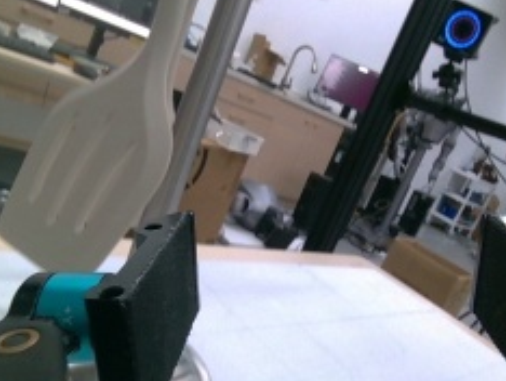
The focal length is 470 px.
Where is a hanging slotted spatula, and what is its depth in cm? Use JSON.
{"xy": [94, 172], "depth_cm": 21.2}
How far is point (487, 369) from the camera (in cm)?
59.7
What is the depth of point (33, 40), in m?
1.68
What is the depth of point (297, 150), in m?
3.45
